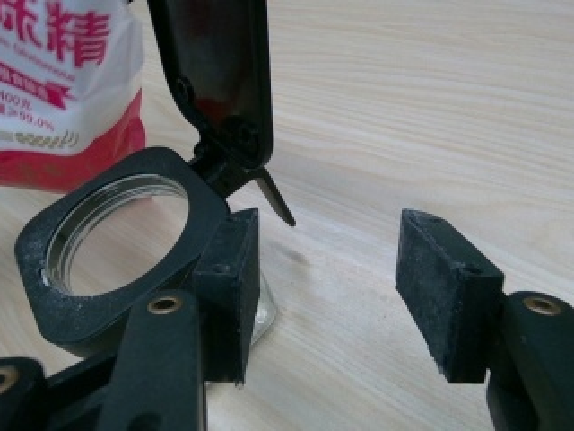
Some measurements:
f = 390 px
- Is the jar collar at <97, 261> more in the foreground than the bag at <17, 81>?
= no
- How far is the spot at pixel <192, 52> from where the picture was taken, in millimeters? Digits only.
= 139
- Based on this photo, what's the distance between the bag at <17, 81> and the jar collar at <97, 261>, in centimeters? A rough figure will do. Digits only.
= 12
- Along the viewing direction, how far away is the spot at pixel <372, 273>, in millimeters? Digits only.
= 204
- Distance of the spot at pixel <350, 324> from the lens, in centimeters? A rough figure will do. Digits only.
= 19
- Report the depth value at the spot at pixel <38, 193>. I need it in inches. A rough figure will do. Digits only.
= 12
